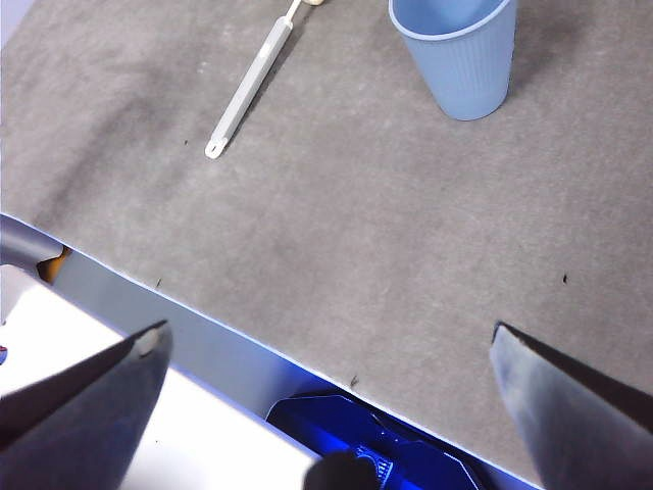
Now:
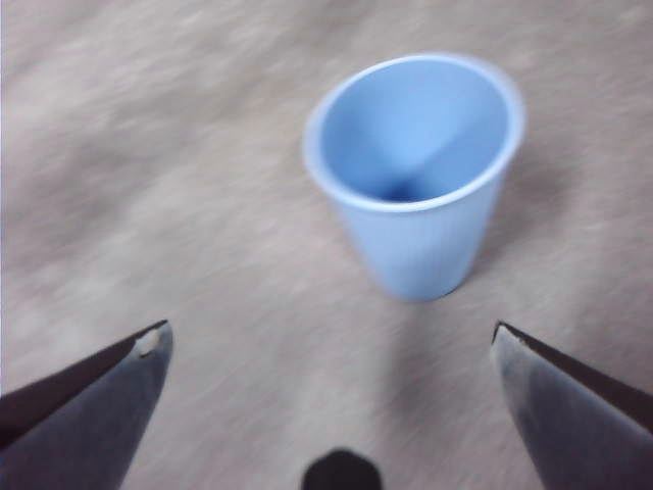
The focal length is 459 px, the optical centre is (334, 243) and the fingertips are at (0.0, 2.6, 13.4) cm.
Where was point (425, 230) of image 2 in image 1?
[467, 51]
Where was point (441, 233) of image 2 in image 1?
[477, 53]
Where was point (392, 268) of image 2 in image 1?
[449, 91]
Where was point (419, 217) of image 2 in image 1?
[462, 42]
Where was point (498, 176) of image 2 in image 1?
[513, 3]
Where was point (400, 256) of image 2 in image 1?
[454, 77]
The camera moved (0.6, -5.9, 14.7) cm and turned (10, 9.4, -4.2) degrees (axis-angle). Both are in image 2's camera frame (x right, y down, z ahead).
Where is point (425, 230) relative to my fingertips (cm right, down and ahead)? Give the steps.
Same point in image 1: (467, 51)
Lens distortion: small
Corrected for the turn = (467, 51) rotated by (-10, -9.4, 4.2) degrees = (393, 151)
Disparity in y = 151 - 230 = -79 px
Pixels from centre = 151 - 243 = -92 px
Depth = (focal length · move down - pixels from centre · move ahead) / disparity = (459 · (-5.9) - (-92) · 14.7) / (-79) = (-2708.1 - (-1352.4)) / (-79) = -1355.7 / (-79) = 17.2 cm
Right of the camera = (x - centre x) · depth / focal length = (425 - 334) · 17.2 / 459 = 3.4 cm
Down from the camera = (y - centre y) · depth / focal length = (230 - 243) · 17.2 / 459 = -0.5 cm
Offset = (right, down, depth) - fingertips = (3.4, -0.5, 17.2) - (0.0, 2.6, 13.4) = (3.4, -3.1, 3.8) cm
If I closed now, would that point be between the fingertips? no
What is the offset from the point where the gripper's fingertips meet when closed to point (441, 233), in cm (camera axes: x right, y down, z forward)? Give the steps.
Same point in image 1: (477, 53)
Lens distortion: small
Corrected for the turn = (477, 53) rotated by (-10, -9.4, 4.2) degrees = (402, 154)
Disparity in y = 154 - 233 = -79 px
Pixels from centre = 154 - 243 = -89 px
Depth = (focal length · move down - pixels from centre · move ahead) / disparity = (459 · (-5.9) - (-89) · 14.7) / (-79) = (-2708.1 - (-1308.3)) / (-79) = -1399.8 / (-79) = 17.7 cm
Right of the camera = (x - centre x) · depth / focal length = (441 - 334) · 17.7 / 459 = 4.1 cm
Down from the camera = (y - centre y) · depth / focal length = (233 - 243) · 17.7 / 459 = -0.4 cm
Offset = (right, down, depth) - fingertips = (4.1, -0.4, 17.7) - (0.0, 2.6, 13.4) = (4.1, -3.0, 4.3) cm
If I closed now, would that point be between the fingertips? no
